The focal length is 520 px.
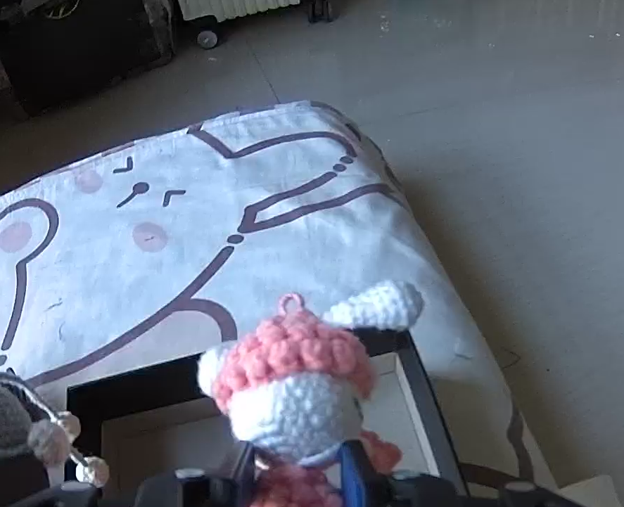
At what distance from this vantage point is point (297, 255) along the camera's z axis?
16.37 inches

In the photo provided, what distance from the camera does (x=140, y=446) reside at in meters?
0.311

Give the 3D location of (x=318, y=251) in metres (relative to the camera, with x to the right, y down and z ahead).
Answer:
(0.005, -0.002, 0.416)

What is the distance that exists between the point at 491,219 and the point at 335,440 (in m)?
0.583

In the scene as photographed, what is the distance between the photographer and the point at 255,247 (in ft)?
1.404

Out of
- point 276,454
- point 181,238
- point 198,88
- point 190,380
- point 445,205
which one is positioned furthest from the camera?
point 198,88

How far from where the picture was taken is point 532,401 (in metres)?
0.481

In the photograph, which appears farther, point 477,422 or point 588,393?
point 588,393

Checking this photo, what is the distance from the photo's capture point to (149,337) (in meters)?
0.379

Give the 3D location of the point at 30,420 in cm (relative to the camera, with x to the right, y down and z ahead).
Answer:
(-9.6, 5.4, 15.3)

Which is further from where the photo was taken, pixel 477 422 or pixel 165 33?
pixel 165 33

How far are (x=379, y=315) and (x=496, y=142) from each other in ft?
2.293

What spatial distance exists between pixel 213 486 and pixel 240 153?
45.6 cm

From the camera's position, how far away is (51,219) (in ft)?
1.664

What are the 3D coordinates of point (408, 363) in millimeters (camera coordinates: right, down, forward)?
(53, 60, 280)

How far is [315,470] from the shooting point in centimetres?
13.0

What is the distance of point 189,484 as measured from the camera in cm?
9.1

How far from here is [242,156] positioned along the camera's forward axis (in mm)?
521

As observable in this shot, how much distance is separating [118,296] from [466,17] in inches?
41.90

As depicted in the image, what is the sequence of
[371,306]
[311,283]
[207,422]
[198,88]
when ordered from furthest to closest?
1. [198,88]
2. [311,283]
3. [207,422]
4. [371,306]

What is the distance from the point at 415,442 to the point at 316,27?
108.6cm

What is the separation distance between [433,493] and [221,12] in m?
1.243

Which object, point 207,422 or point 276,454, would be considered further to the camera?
point 207,422
